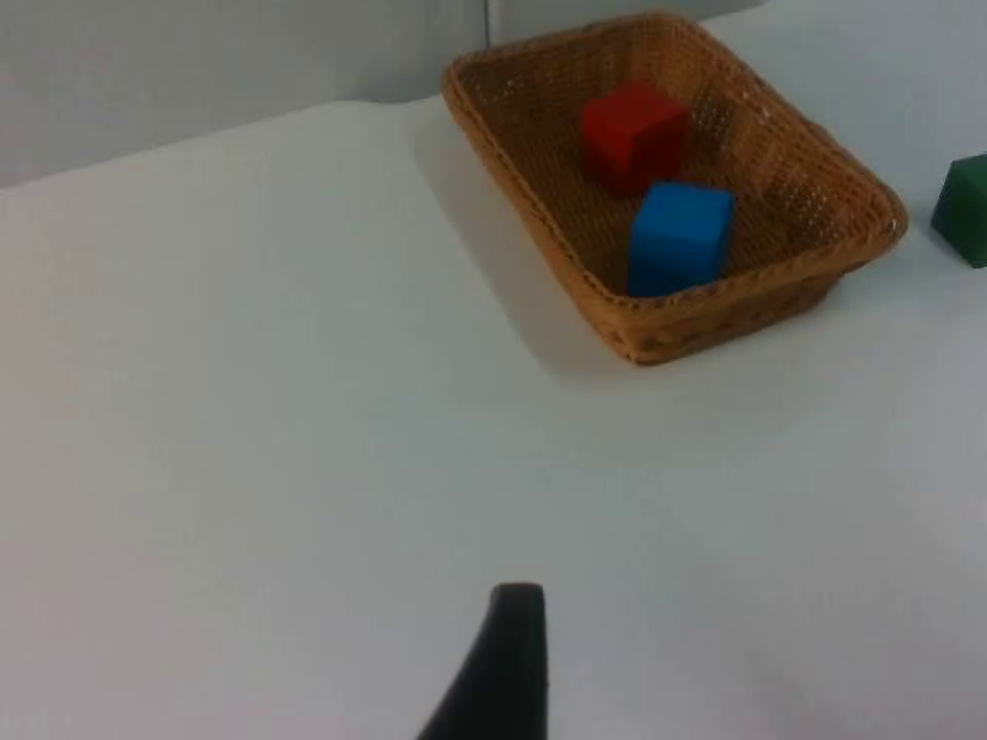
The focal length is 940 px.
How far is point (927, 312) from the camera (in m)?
0.571
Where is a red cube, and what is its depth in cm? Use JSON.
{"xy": [634, 134], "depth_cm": 60.2}
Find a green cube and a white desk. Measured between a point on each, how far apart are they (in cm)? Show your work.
Green cube: at (963, 210), depth ≈ 58.9 cm
White desk: at (276, 400), depth ≈ 54.4 cm
Difference across the image ≈ 43.0 cm
Depth difference = 58.9 − 54.4 = 4.5 cm
Total distance = √(difference across the image² + depth difference²) = √(43.0² + 4.5²) = 43.2 cm
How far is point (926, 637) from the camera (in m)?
0.431
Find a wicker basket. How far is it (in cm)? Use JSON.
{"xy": [802, 270], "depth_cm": 50.4}
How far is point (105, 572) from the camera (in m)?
0.471
